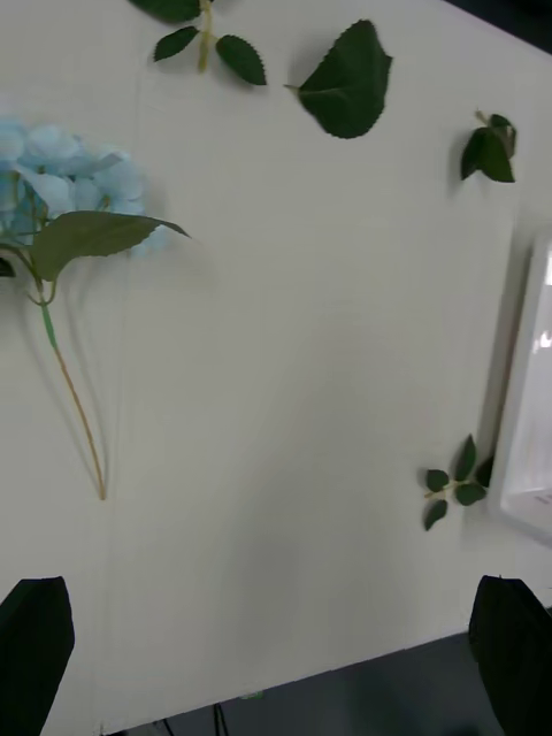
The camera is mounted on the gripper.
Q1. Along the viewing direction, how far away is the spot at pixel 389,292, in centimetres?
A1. 47 cm

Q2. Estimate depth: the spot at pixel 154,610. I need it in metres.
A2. 0.42 m

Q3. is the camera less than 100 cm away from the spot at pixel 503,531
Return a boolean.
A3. true

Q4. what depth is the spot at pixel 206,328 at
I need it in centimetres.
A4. 39 cm

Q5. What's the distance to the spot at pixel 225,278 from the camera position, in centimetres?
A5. 39 cm

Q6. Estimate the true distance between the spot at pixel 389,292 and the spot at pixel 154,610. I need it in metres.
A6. 0.39 m

